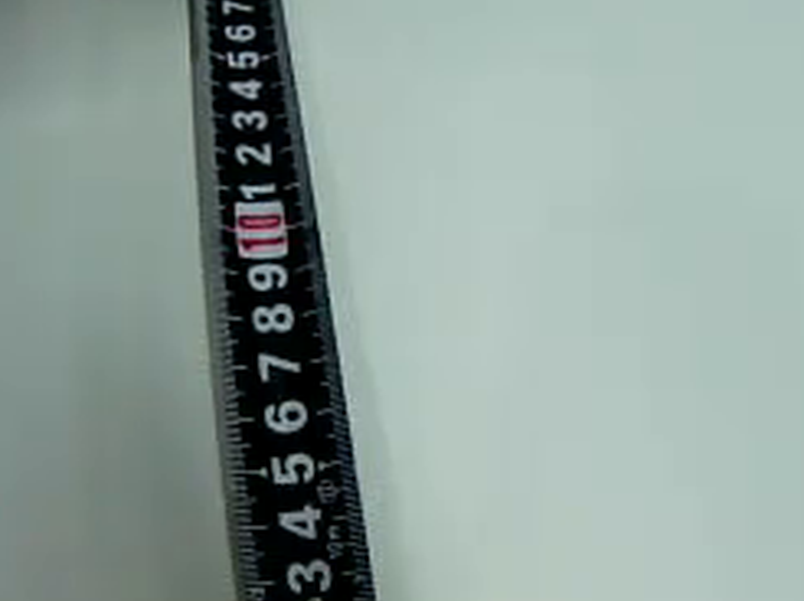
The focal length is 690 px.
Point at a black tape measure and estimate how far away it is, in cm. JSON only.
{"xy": [299, 524], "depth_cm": 12.0}
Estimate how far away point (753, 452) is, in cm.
13.4
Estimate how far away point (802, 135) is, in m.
0.156
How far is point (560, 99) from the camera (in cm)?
16.1
